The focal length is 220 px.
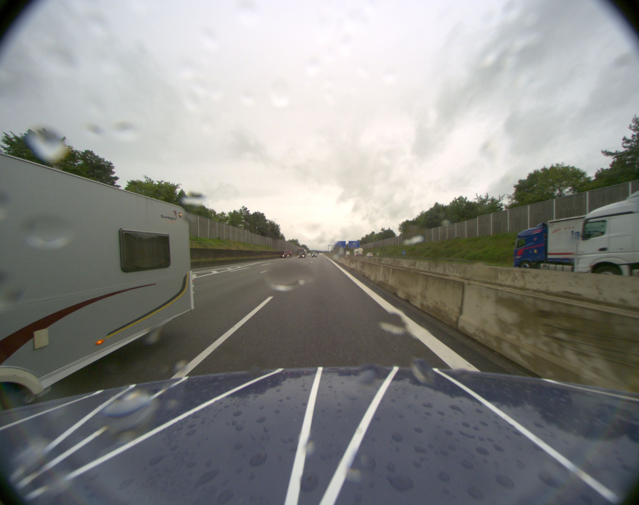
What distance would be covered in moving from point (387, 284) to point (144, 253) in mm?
7640

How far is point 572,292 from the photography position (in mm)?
5914

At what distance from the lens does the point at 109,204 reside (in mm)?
2845

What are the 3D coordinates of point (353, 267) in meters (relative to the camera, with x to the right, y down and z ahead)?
(2.76, 1.08, 19.02)

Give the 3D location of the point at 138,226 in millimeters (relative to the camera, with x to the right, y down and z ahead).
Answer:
(-2686, -422, 3300)

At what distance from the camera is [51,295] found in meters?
2.23

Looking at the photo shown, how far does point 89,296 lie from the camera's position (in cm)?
258

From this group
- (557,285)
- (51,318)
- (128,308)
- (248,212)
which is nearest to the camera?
(51,318)

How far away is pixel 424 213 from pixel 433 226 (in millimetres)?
11263

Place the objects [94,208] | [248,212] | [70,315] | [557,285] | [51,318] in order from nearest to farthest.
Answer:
1. [51,318]
2. [70,315]
3. [94,208]
4. [557,285]
5. [248,212]

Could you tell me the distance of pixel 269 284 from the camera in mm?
12434

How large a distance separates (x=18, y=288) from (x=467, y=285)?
39.6 ft

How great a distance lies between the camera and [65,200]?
2367 millimetres

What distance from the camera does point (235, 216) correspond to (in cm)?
7150

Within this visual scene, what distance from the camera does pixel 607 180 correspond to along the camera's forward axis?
1112 inches

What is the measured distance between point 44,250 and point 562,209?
156 feet

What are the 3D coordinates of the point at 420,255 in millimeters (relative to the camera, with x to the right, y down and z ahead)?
(23031, 138, 51558)

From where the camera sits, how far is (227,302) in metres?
8.14

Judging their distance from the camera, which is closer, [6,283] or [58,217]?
[6,283]

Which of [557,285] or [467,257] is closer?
[557,285]

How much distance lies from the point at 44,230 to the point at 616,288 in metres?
9.84

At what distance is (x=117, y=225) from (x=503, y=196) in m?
67.7

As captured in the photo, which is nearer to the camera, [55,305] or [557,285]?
[55,305]
